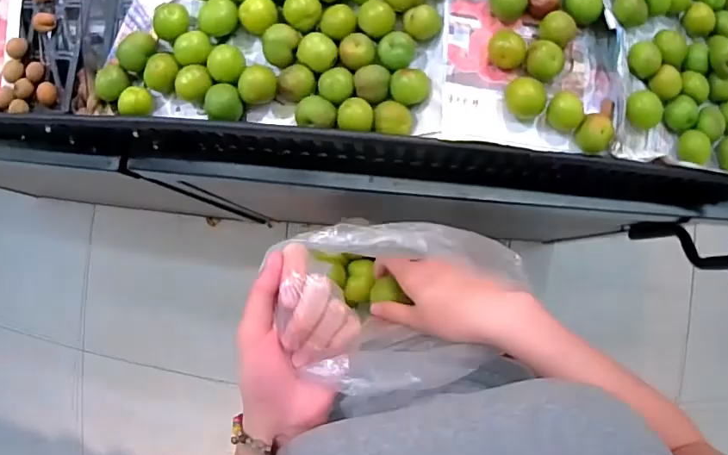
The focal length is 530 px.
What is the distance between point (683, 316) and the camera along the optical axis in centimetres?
134.7

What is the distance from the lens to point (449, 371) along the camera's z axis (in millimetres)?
365

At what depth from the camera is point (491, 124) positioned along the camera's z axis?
461 millimetres

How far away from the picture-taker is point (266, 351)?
12.06 inches

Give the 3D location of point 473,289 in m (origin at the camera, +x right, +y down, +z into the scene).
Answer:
(0.083, 0.048, 0.396)

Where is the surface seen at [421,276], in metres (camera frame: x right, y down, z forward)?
(0.046, 0.039, 0.425)

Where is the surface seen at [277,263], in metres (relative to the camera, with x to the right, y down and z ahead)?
(-0.051, 0.022, 0.310)

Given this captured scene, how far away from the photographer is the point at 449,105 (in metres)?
0.464

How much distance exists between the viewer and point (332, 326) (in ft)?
1.008

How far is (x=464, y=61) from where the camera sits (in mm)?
470

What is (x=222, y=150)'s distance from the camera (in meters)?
0.583

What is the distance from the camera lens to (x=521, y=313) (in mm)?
379
